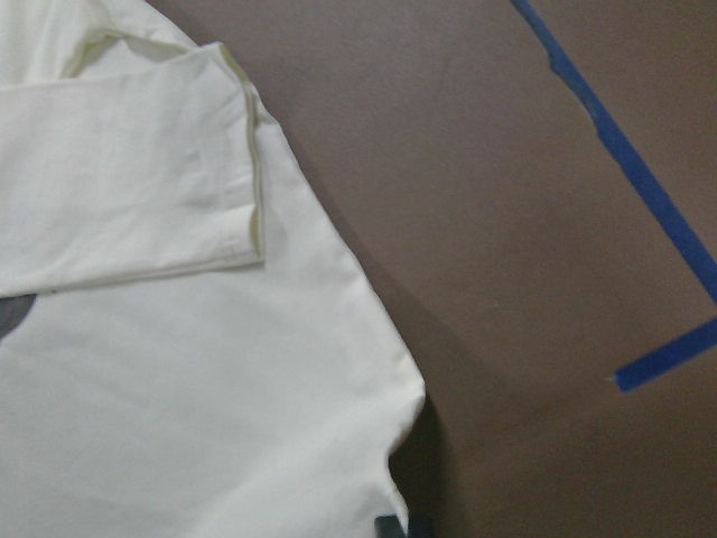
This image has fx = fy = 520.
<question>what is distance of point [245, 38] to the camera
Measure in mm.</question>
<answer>Its depth is about 290 millimeters.</answer>
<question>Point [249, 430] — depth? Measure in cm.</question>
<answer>It's 25.4 centimeters away.</answer>
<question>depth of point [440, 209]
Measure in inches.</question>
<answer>Approximately 10.0 inches.</answer>
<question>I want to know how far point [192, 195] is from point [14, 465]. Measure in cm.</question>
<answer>Straight line: 18.0 centimeters.</answer>
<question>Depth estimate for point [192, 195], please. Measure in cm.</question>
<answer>28.6 centimeters.</answer>
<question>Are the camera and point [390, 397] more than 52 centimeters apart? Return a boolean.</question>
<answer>False</answer>
